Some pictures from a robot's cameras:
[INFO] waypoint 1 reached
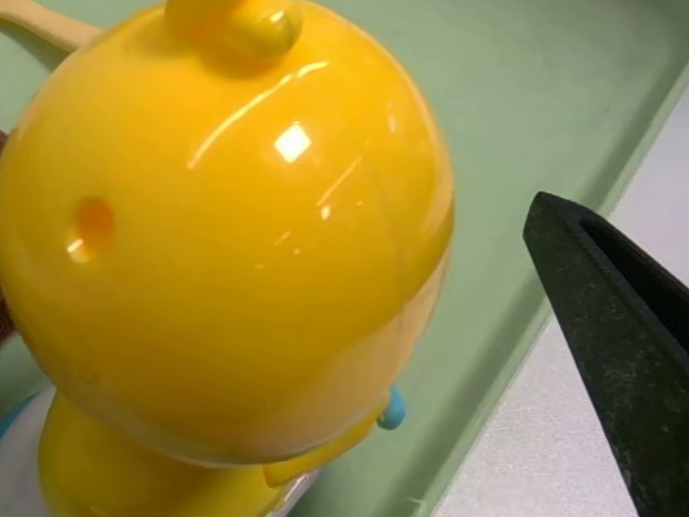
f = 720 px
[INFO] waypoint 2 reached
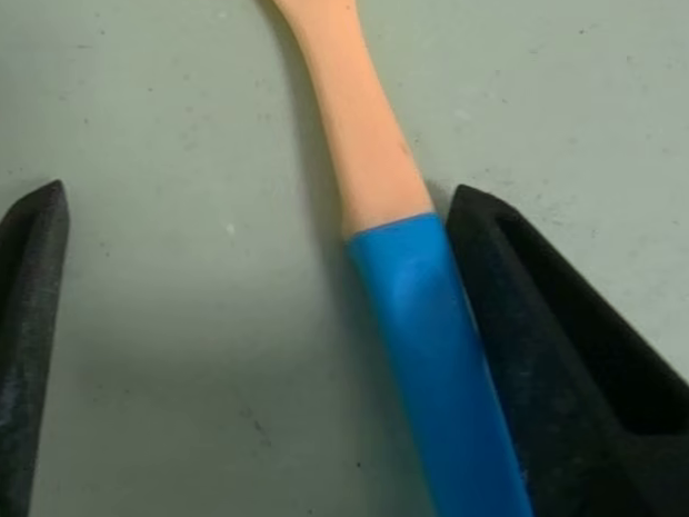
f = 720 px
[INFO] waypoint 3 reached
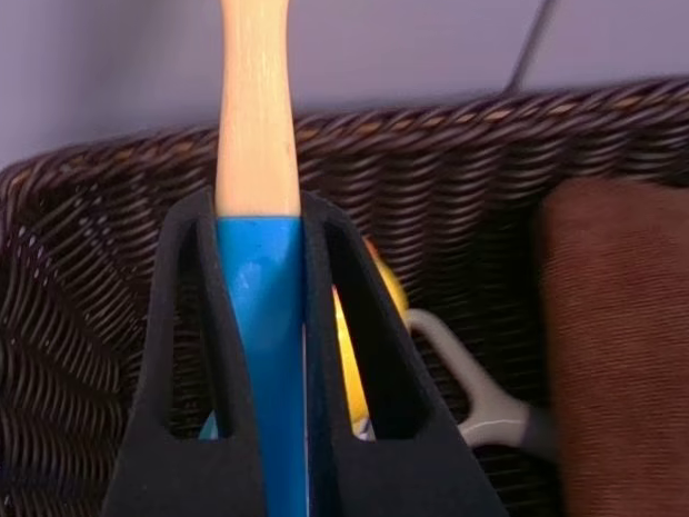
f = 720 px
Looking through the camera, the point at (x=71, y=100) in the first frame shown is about 7cm away.
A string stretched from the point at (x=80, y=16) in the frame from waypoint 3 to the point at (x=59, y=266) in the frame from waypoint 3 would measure 9cm.
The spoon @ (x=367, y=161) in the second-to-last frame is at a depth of 12cm.
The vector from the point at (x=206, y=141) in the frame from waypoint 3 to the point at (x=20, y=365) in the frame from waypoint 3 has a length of 9cm.
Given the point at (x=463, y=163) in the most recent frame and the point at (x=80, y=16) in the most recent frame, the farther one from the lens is the point at (x=463, y=163) in the most recent frame.
